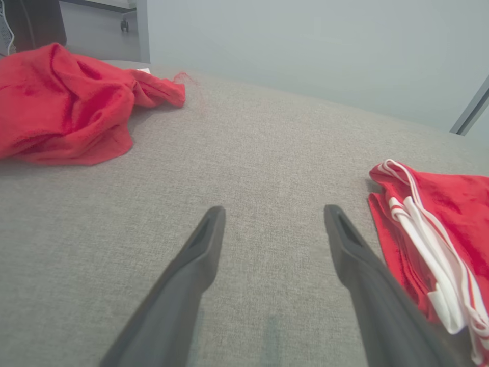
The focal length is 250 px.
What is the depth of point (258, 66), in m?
0.694
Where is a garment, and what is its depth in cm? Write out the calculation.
Location: (45, 102)
Opposite edges: (69, 52), (69, 163)
Size in the image = 163 - 52 = 111 px
True size ≈ 8.8 cm
Distance from the camera = focal length * true size / size in the image = 250 * 8.8 / 111 = 19.8 cm
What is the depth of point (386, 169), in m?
0.243
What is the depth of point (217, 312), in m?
0.153
